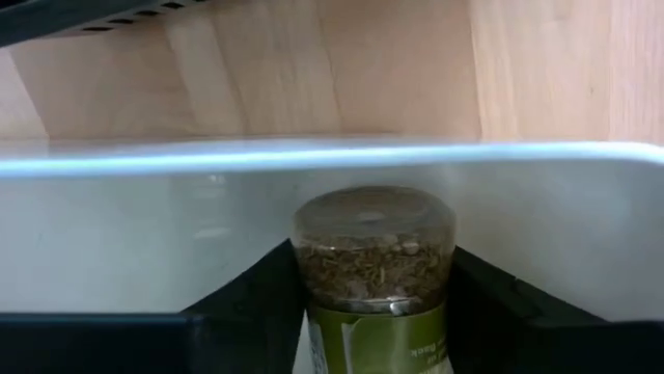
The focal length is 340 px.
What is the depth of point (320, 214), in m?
0.087
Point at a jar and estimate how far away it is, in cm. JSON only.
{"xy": [371, 238], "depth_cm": 7.4}
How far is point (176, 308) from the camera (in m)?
0.117
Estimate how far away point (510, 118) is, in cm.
10.7
